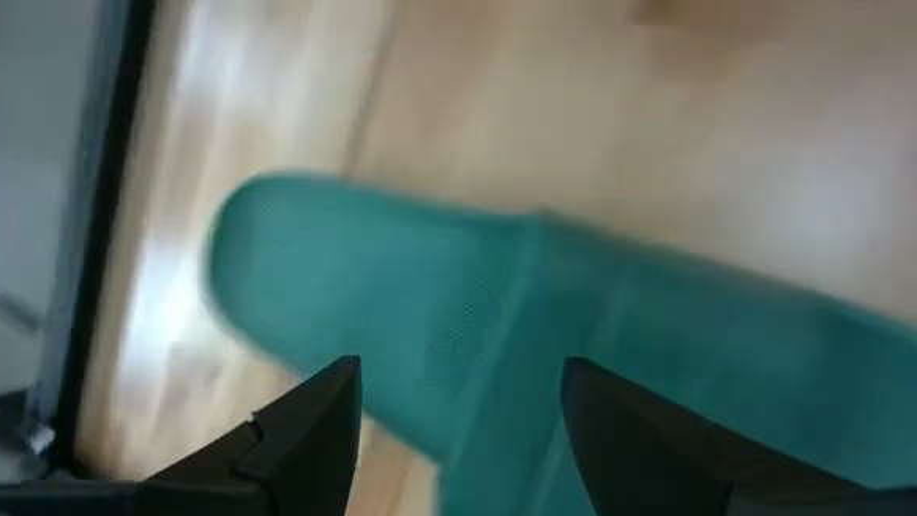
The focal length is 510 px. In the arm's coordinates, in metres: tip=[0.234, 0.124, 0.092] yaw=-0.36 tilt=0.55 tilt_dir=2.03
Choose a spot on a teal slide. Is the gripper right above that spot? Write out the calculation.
Teal slide: at (520, 355)
Spot straight below the gripper: (506, 360)
Gap right in the picture ≈ 0.004 m
Gap up in the picture ≈ 0.001 m
Picture right, in the arm's axes = (cos(yaw), sin(yaw)) = (cos(-0.36), sin(-0.36)) = (0.936, -0.352)
Picture up, in the arm's axes = (-sin(yaw), cos(yaw)) = (0.352, 0.936)
Move = gap right × picture right + gap up × picture up = 0.004 × (0.936, -0.352) + 0.001 × (0.352, 0.936) = (0.004, 0.000) m
Target = tip + move = (0.234, 0.124) + (0.004, 0.000) = (0.238, 0.124) m
Distance to move = √(0.004² + 0.000²) = 0.004 m
Lined up (within 0.02 m)? 0.004 < 0.02, so yes
